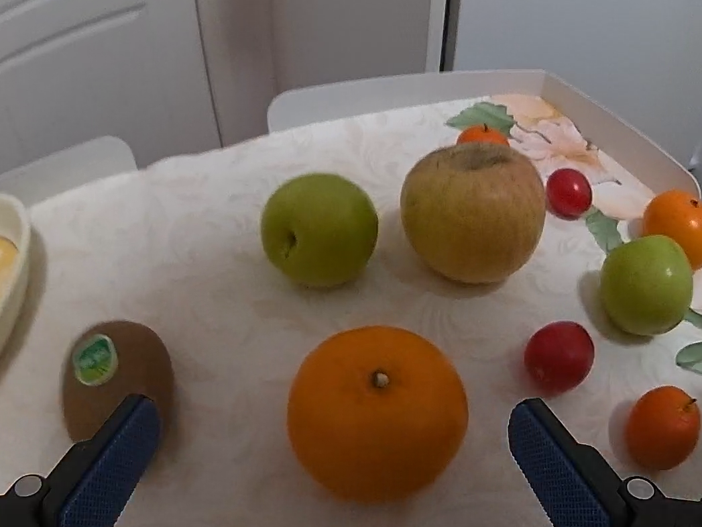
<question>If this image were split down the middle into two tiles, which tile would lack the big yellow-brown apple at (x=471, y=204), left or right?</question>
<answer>left</answer>
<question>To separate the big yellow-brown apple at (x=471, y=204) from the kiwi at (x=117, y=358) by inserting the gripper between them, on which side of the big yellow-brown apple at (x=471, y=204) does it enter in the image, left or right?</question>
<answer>left</answer>
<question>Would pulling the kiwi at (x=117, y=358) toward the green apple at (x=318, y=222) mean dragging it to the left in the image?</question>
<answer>no</answer>
